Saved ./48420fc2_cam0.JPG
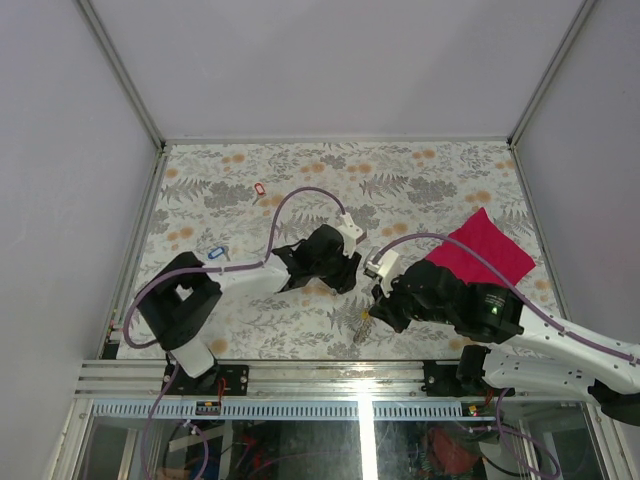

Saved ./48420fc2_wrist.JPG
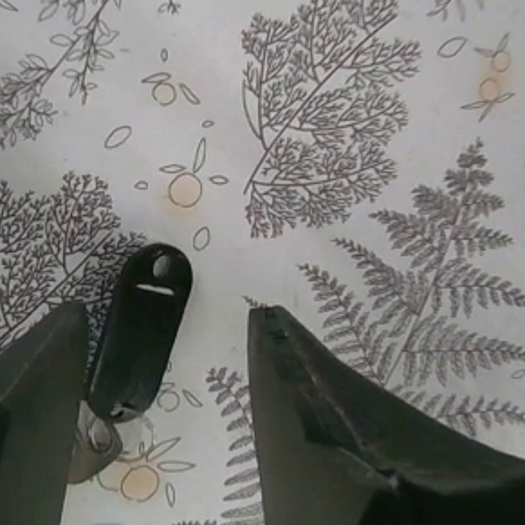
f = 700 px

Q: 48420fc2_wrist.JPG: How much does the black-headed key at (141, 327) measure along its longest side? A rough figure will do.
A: about 47 millimeters
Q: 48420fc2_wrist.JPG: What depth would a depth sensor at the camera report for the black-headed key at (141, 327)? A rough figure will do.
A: about 178 millimeters
